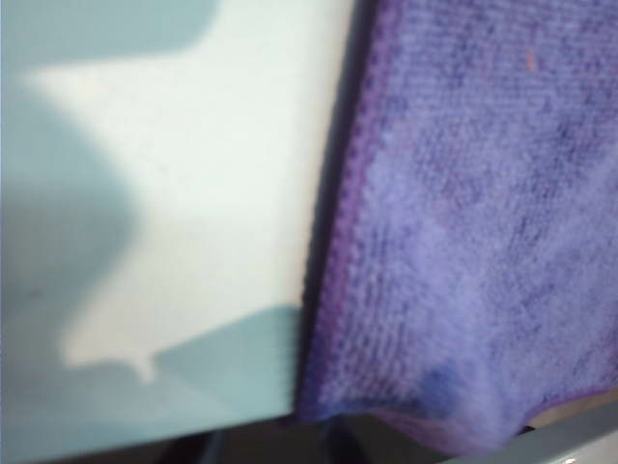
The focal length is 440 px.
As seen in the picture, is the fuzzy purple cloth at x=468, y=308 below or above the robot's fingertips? above
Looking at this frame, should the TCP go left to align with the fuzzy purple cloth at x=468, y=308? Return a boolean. false
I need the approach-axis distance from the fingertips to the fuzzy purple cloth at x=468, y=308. about 16 millimeters
